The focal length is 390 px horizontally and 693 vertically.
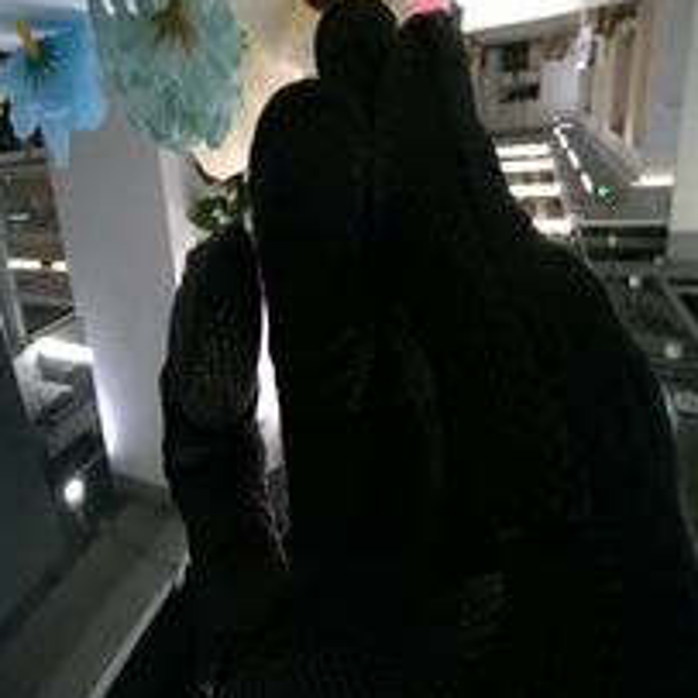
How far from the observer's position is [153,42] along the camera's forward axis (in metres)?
0.110

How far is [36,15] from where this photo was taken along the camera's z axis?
15.1cm

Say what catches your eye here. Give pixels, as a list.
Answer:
- cream bloom [280,8]

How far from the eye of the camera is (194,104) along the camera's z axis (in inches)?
4.53

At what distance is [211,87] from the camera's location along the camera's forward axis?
0.387 feet
